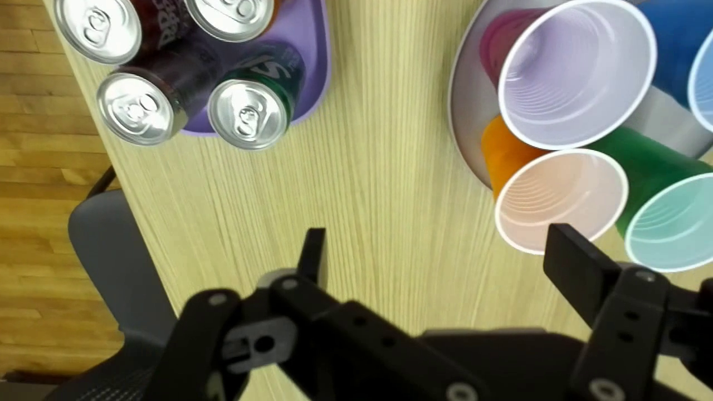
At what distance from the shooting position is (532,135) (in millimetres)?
289

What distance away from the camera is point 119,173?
43.8 centimetres

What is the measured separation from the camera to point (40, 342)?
73.12 inches

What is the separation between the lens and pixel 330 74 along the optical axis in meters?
0.346

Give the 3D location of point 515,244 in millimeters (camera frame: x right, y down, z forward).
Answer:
(121, 34, 318)

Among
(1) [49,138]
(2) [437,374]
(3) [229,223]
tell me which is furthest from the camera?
(1) [49,138]

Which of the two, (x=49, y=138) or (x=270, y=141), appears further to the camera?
(x=49, y=138)

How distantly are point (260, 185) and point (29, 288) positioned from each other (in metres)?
1.798

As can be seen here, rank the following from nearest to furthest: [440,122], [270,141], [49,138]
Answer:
[270,141], [440,122], [49,138]

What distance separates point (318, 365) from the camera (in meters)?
0.099

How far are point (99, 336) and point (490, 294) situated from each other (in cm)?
191.5

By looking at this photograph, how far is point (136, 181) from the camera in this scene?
0.442 meters

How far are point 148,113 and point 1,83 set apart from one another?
1309 millimetres

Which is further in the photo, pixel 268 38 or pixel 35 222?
pixel 35 222

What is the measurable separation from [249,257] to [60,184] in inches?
49.22

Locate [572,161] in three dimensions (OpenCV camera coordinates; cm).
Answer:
(17.1, -3.1, 32.9)

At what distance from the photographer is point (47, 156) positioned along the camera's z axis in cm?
131.8

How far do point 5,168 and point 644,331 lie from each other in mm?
1771

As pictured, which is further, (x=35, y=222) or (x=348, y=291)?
(x=35, y=222)

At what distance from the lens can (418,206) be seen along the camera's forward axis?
442 mm

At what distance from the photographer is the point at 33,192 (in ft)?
4.597

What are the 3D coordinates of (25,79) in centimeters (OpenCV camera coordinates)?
(-96.5, -34.9, 118.2)

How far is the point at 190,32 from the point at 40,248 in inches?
64.97
